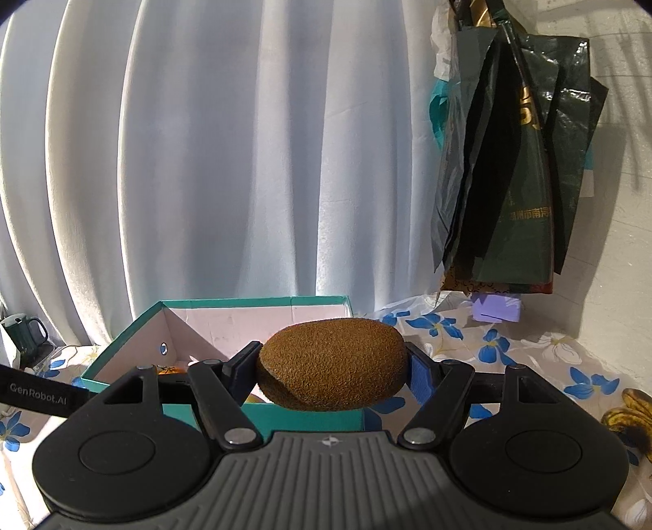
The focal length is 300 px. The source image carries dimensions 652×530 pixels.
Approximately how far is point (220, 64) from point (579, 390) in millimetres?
731

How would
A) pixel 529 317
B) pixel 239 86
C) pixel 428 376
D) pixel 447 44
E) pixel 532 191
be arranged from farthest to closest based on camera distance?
pixel 529 317 → pixel 239 86 → pixel 447 44 → pixel 532 191 → pixel 428 376

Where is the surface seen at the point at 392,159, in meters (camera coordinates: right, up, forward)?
(0.105, 0.195, 0.484)

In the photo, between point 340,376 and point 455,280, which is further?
point 455,280

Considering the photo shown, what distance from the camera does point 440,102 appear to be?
1.334ft

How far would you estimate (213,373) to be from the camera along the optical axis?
87 millimetres

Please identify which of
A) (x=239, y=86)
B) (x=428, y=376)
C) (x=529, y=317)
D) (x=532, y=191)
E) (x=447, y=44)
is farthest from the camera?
(x=529, y=317)

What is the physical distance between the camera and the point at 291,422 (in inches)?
8.70

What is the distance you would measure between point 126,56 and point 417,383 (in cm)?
58.1

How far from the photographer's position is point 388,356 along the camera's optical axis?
0.373 ft

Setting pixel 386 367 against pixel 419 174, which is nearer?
pixel 386 367

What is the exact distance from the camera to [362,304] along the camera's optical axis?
0.582 m

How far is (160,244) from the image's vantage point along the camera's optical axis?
43.9cm

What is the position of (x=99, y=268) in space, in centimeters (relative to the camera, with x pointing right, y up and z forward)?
(-39.7, 1.1, 41.3)

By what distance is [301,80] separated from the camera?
0.421 m

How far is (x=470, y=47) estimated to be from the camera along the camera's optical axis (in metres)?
0.247

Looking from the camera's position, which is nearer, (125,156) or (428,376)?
(428,376)

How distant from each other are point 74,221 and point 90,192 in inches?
2.23

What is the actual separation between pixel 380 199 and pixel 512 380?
0.461 metres

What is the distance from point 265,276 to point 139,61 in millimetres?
434

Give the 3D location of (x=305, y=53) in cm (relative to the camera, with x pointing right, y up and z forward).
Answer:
(-4.0, 36.5, 40.4)

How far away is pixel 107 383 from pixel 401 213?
1.706ft

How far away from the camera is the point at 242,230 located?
19.37 inches
